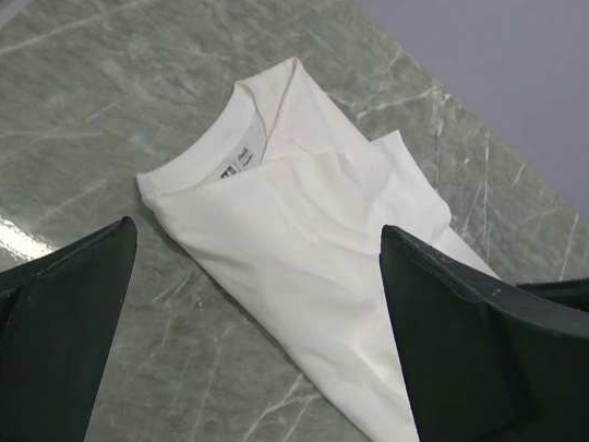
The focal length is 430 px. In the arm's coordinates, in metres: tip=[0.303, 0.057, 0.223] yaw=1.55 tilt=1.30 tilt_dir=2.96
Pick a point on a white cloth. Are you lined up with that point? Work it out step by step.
White cloth: pixel (280, 199)
Going straight down, the gripper lands at: (122, 293)
Gap right in the picture: about 0.136 m
Gap up in the picture: about 0.100 m
Picture right, in the arm's axes = (cos(yaw), sin(yaw)) = (cos(1.55), sin(1.55)) = (0.021, 1.000)
Picture up, in the arm's axes = (-sin(yaw), cos(yaw)) = (-1.000, 0.021)
Move = gap right * picture right + gap up * picture up = 0.136 * (0.021, 1.000) + 0.100 * (-1.000, 0.021) = (-0.097, 0.138) m
Target = tip + move = (0.303, 0.057) + (-0.097, 0.138) = (0.206, 0.195) m
Distance to move = sqrt((-0.097)^2 + 0.138^2) = 0.169 m
Lined up (within 0.02 m)? 0.169 >= 0.02, so no
